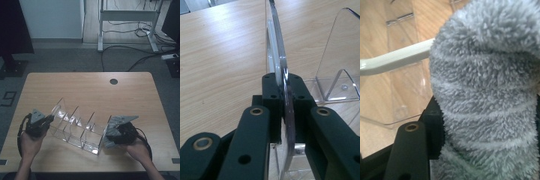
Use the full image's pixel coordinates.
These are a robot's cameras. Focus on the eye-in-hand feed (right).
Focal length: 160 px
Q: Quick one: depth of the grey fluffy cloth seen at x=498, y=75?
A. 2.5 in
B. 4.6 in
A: A
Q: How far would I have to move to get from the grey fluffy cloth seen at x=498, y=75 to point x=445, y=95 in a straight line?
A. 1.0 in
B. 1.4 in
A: A
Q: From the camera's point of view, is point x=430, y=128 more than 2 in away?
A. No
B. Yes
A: B
